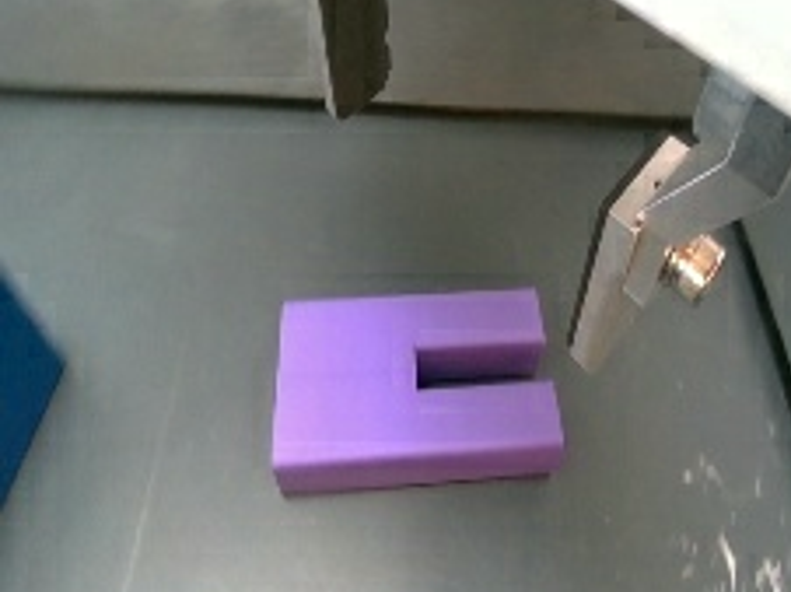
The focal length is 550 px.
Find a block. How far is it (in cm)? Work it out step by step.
Position in the image: (404, 390)
Endpoints: (277, 399), (549, 382)
Size in the image = √((549 − 277)² + (399 − 382)²) = 273 px
Actual size ≈ 9.8 cm
Depth = focal length × actual size / size in the image = 550 × 9.8 / 273 = 19.7 cm
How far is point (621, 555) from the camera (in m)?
0.193
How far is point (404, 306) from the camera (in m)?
0.213
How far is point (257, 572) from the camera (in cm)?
18.4
